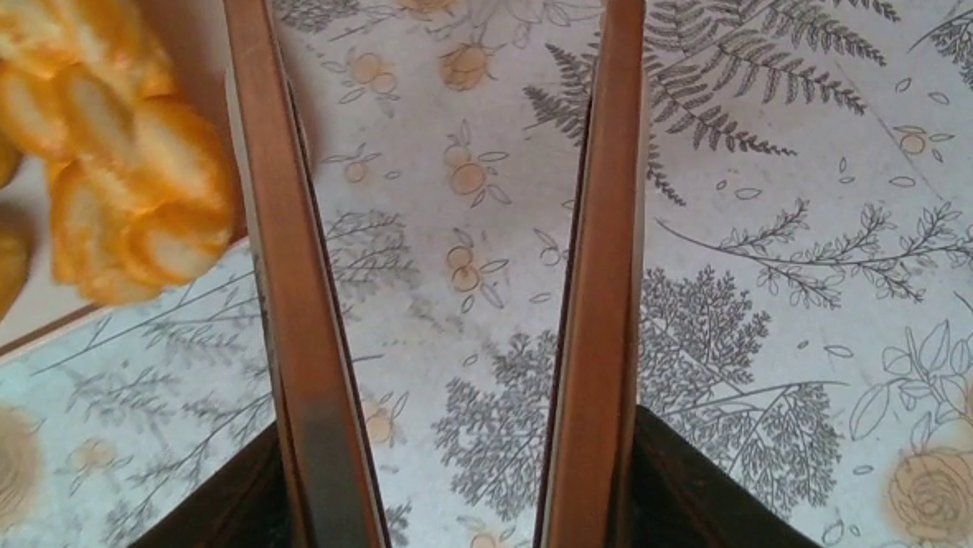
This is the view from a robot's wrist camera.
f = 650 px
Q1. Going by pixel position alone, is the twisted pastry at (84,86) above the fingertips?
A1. yes

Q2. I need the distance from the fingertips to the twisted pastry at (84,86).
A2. approx. 18.4 cm

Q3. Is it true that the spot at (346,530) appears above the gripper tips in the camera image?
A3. no

